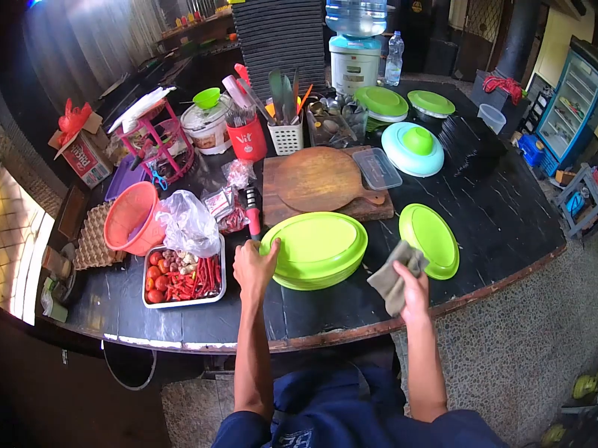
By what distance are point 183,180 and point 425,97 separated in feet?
3.55

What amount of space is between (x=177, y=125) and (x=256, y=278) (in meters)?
0.71

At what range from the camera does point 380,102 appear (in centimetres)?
75.4

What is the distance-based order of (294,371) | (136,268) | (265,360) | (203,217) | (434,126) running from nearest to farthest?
(265,360), (294,371), (203,217), (136,268), (434,126)

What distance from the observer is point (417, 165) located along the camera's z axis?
0.66 meters

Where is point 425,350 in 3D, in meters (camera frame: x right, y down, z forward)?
(0.245, 0.254, 0.352)

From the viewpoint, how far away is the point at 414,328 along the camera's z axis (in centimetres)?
37.6

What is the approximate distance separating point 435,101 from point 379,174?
1.705 ft

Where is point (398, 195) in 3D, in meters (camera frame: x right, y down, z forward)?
(0.313, -0.091, 0.672)

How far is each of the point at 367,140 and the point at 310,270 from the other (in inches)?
23.20

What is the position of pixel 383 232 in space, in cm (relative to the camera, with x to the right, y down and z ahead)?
(23.7, 2.5, 61.8)

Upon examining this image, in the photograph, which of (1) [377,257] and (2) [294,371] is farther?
(1) [377,257]

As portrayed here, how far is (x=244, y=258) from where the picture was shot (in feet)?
1.47

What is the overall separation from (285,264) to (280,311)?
0.14 m

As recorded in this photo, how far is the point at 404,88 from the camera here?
3.360ft

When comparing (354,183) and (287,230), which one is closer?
(287,230)

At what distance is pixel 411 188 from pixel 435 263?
0.27 meters

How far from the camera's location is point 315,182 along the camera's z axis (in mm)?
665

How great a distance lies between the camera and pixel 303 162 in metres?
0.71

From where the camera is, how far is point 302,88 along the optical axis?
2.141 feet

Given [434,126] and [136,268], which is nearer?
[136,268]

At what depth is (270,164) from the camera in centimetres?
73.4

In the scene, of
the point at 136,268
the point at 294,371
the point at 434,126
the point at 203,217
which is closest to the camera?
the point at 294,371
